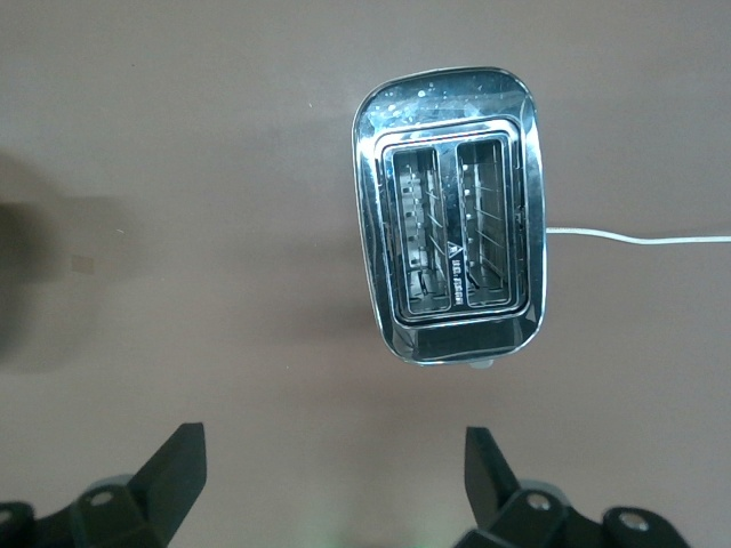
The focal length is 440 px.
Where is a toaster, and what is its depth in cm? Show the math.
Position in the image: (451, 217)
Opposite edges: (438, 69), (467, 361)
Apparent size = √((467 - 438)² + (361 - 69)²) = 293 px
Physical size ≈ 24.9 cm
Distance from the camera = focal length × physical size / apparent size = 440 × 24.9 / 293 = 37.4 cm
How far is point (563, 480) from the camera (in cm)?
63.7
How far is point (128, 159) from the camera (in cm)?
54.8
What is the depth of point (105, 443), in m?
0.65
